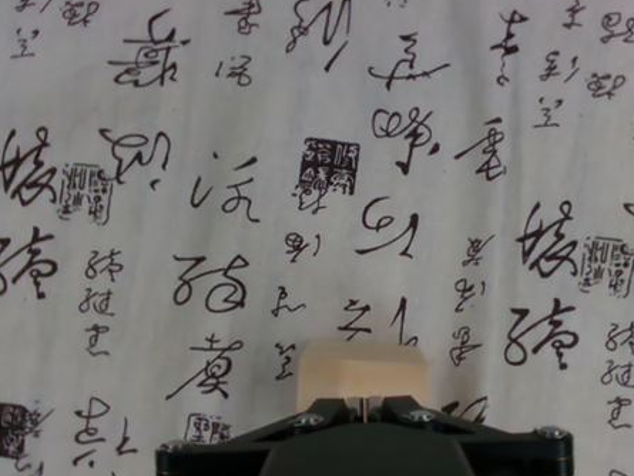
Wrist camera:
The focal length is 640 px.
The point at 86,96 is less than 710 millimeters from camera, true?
yes

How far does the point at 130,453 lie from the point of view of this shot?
360 millimeters

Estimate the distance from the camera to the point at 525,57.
344 millimeters

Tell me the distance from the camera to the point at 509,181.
344 millimeters

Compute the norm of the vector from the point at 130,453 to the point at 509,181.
254 millimeters

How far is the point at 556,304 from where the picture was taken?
343 millimeters

